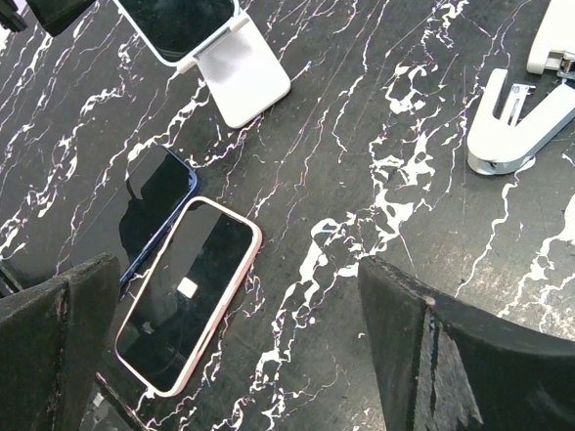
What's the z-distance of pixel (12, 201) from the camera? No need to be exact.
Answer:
47 centimeters
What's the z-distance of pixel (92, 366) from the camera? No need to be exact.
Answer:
12 centimeters
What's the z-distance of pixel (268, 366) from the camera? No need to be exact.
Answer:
30 centimeters
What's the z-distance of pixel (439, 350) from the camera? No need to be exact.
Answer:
9 centimeters
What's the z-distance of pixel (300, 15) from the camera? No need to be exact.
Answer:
38 centimeters
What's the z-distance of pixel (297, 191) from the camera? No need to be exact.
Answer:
33 centimeters
